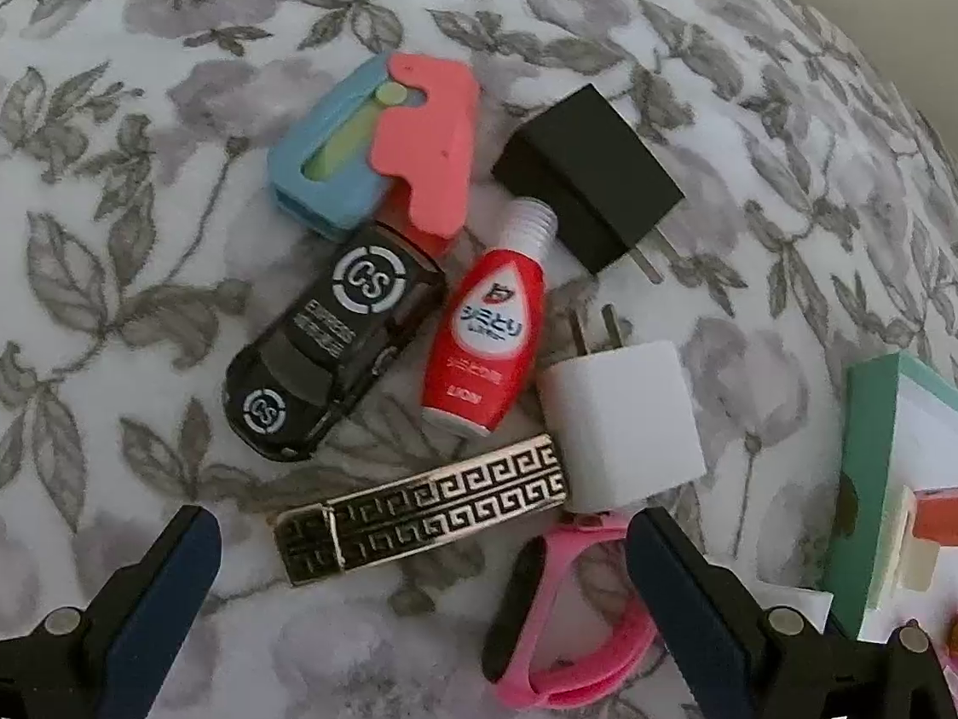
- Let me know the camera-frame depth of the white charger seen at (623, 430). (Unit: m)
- The white charger seen at (623, 430) lies at roughly 0.128 m from the camera.
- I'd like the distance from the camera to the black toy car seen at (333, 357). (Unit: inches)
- From the lens, the black toy car seen at (333, 357) is about 4.8 in away.
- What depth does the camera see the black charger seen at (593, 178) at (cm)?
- The black charger seen at (593, 178) sits 14.1 cm from the camera.
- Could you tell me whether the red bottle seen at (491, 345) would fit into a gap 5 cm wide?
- Yes.
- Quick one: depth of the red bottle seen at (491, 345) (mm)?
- The distance from the camera to the red bottle seen at (491, 345) is 134 mm.
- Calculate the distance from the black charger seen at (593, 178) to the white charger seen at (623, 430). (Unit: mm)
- As the crow flies, the black charger seen at (593, 178) to the white charger seen at (623, 430) is 73 mm.
